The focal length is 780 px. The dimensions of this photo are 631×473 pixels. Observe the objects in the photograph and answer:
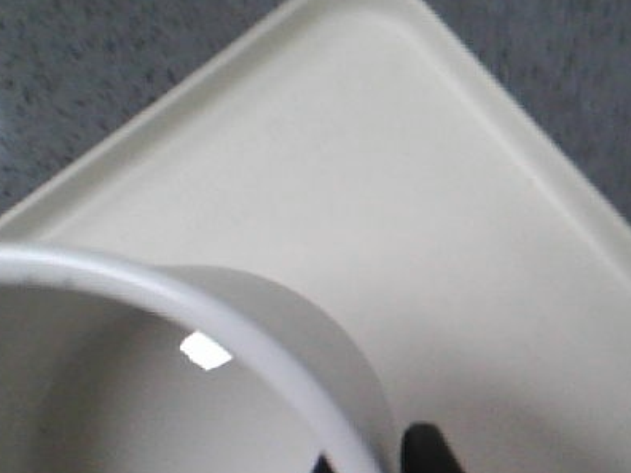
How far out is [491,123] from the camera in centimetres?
27.7

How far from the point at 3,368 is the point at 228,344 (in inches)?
2.95

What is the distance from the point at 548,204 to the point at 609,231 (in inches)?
0.90

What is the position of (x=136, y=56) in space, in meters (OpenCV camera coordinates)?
(-0.069, -0.070, 0.318)

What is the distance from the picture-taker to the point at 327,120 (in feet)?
0.96

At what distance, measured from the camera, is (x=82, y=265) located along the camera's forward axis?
0.298ft

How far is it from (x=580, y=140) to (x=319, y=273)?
0.10 metres

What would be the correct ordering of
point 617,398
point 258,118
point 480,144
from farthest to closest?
point 258,118 → point 480,144 → point 617,398

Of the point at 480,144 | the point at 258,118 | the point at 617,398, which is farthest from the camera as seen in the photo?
the point at 258,118

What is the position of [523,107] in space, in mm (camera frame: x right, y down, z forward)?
(75, -47, 281)

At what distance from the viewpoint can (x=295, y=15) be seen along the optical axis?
298mm

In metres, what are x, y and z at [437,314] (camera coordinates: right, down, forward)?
(0.041, 0.026, 0.262)

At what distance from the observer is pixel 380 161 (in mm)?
283

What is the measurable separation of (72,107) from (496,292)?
0.583ft

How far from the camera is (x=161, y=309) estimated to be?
0.09 m

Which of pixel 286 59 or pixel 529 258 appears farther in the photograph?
pixel 286 59

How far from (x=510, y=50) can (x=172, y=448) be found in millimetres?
197

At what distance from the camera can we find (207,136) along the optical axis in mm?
299

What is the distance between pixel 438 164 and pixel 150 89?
0.12 meters

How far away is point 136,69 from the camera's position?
31.6 centimetres

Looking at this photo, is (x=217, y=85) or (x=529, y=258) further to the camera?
(x=217, y=85)

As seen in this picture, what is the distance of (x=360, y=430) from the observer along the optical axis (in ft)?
0.30
